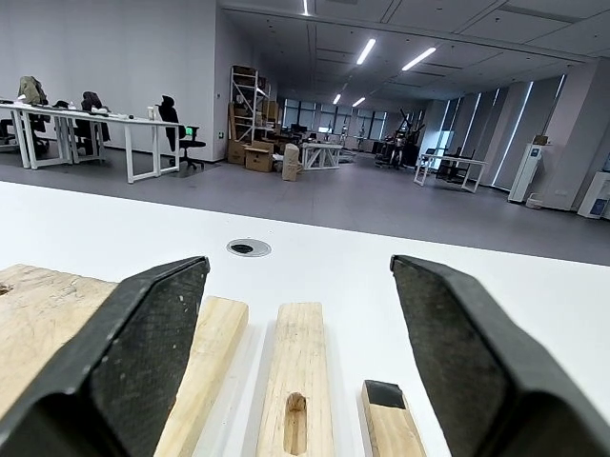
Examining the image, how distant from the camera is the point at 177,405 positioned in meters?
0.144

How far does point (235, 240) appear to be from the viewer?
39.6 cm

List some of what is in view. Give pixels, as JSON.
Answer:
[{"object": "shelving rack", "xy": [248, 103]}]

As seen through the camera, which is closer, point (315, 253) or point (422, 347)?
point (422, 347)

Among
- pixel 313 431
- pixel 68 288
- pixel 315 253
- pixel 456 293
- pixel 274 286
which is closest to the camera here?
pixel 456 293

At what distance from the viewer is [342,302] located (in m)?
0.290

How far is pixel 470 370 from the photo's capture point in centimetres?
6.0

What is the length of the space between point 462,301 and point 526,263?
50.7 centimetres

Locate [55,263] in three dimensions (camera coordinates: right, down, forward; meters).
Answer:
(-0.243, 0.017, 0.286)

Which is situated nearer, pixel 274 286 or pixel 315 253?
pixel 274 286

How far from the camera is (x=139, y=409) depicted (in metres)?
0.062

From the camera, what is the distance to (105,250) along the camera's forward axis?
32.1 centimetres

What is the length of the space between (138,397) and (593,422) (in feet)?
0.264

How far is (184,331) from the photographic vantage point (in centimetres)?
8.3

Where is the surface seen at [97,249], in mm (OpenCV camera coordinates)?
(-226, 4, 322)

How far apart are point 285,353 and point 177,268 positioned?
0.122 meters

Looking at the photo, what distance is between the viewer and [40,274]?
8.71 inches

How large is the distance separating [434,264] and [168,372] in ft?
0.252
